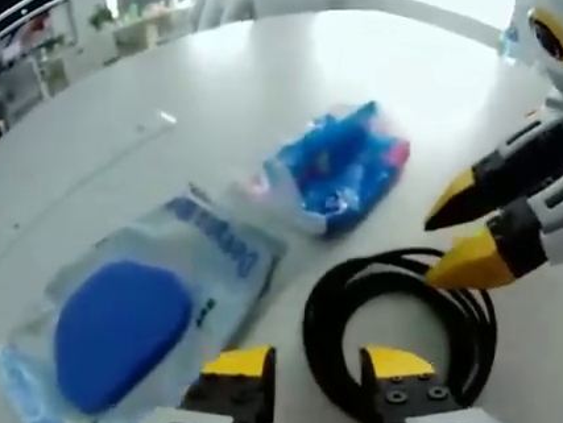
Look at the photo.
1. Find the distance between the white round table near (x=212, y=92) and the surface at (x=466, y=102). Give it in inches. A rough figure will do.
16 in.
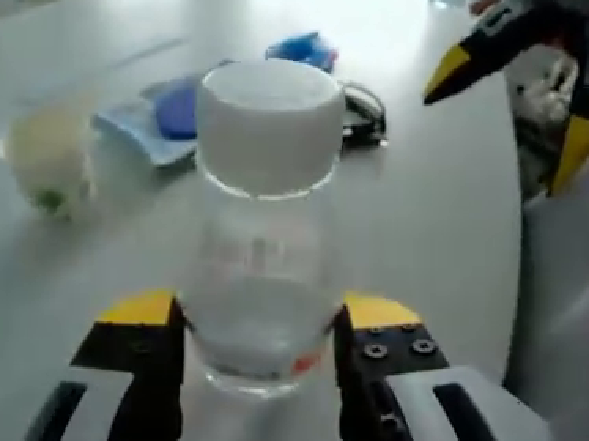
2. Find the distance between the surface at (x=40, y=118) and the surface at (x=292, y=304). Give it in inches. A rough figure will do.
9 in.
